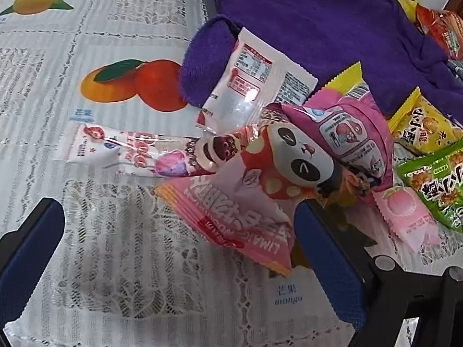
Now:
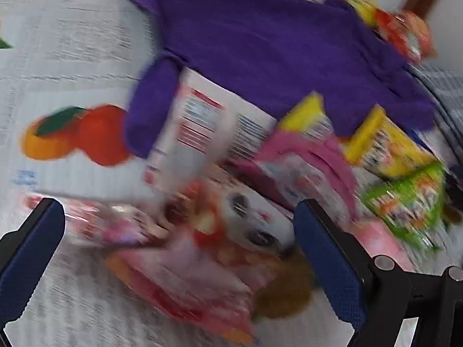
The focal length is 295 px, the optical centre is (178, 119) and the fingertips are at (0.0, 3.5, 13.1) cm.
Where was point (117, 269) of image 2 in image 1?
[165, 198]
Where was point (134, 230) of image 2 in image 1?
[184, 161]
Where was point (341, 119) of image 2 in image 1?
[380, 96]
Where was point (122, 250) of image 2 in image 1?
[171, 180]
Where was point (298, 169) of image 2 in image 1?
[340, 117]
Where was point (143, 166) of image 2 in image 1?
[196, 110]
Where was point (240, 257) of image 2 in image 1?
[283, 189]
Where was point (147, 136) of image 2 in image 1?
[201, 85]
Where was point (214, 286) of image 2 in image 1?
[258, 213]
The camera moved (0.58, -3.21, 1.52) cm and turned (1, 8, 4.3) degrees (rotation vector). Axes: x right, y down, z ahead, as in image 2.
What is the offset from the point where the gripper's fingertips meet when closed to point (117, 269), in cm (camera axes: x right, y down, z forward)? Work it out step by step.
In image 1: (165, 198)
Lens distortion: too large to triangulate
Estimated depth: about 13.2 cm
Right of the camera: about -3.1 cm
Down from the camera: about 7.6 cm
Offset = (right, down, depth) - fingertips = (-3.1, 7.6, 13.2) - (0.0, 3.5, 13.1) = (-3.1, 4.1, 0.1) cm
Would closing now pinch that exact spot? no
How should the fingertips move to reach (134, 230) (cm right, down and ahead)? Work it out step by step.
In image 1: (184, 161)
Lens distortion: too large to triangulate
Estimated depth: about 14.5 cm
Right of the camera: about -2.3 cm
Down from the camera: about 5.8 cm
Offset = (right, down, depth) - fingertips = (-2.3, 5.8, 14.5) - (0.0, 3.5, 13.1) = (-2.3, 2.3, 1.4) cm
Would closing now pinch that exact spot? no
